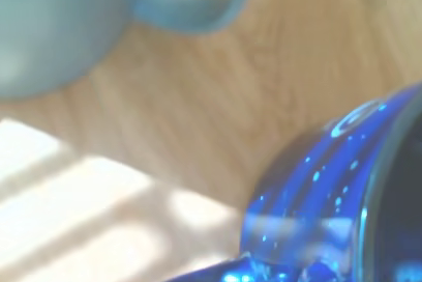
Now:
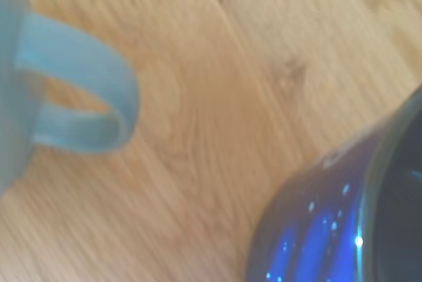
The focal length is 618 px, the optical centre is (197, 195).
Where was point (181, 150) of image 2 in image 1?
[263, 44]
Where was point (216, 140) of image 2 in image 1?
[298, 38]
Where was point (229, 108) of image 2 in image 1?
[313, 6]
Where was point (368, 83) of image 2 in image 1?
out of view
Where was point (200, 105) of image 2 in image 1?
[285, 0]
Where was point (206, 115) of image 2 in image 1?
[290, 11]
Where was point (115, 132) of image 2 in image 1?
[220, 13]
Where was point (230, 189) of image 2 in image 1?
[306, 88]
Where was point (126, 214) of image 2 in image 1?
[206, 101]
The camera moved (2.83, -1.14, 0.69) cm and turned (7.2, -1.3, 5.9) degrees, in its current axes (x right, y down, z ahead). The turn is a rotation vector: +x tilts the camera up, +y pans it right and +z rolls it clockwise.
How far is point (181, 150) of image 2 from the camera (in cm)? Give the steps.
Match in image 1: (263, 44)
Lens distortion: small
Without the rotation = (263, 44) rotated by (-7.2, 1.3, -5.9) degrees = (264, 117)
Parallax in x = 264 − 181 = 83 px
Pixels from centre = 264 − 197 = 67 px
Depth = (focal length × move right − pixels from centre × move ahead) ÷ parallax = (618 × 2.83 − 67 × 0.69) ÷ 83 = (1748.94 − 46.23) ÷ 83 = 1702.71 ÷ 83 = 20.5 cm
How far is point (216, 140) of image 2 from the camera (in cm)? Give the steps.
Match in image 1: (298, 38)
Lens distortion: small
Without the rotation = (298, 38) rotated by (-7.2, 1.3, -5.9) degrees = (297, 108)
Parallax in x = 297 − 216 = 81 px
Pixels from centre = 297 − 197 = 100 px
Depth = (focal length × move right − pixels from centre × move ahead) ÷ parallax = (618 × 2.83 − 100 × 0.69) ÷ 81 = (1748.94 − 69) ÷ 81 = 1679.94 ÷ 81 = 20.7 cm
